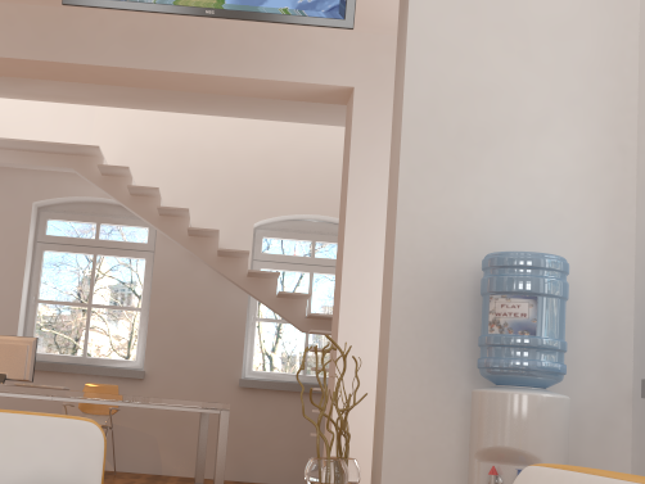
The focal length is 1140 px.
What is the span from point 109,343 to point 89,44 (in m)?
6.32

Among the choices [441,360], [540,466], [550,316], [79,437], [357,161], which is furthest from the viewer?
[357,161]

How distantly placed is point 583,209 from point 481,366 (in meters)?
0.98

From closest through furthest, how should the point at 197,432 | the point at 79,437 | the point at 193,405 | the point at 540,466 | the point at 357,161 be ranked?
the point at 540,466, the point at 79,437, the point at 357,161, the point at 193,405, the point at 197,432

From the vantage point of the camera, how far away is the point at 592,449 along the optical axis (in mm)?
5274

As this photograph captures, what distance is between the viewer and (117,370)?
37.2ft

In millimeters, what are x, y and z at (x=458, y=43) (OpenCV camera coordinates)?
(649, -957, 5489)

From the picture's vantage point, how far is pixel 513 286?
491 centimetres

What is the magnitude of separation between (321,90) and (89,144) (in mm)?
4360

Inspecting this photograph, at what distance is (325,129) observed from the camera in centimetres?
1196

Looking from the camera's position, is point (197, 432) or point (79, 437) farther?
point (197, 432)

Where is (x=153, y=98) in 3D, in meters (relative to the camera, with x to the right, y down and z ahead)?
(-1.52, -1.29, 10.13)

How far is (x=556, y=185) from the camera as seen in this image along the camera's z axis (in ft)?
17.8

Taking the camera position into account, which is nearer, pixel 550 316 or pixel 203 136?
pixel 550 316

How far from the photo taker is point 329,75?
7953 millimetres

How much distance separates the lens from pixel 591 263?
17.7 feet

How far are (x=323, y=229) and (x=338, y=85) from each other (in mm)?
4317

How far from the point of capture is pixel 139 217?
11.2 m

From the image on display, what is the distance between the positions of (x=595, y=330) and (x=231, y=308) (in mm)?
6627

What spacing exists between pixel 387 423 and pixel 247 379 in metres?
6.34

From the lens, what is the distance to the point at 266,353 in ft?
44.8

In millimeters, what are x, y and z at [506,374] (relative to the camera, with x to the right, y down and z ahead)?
(772, 554, 4885)
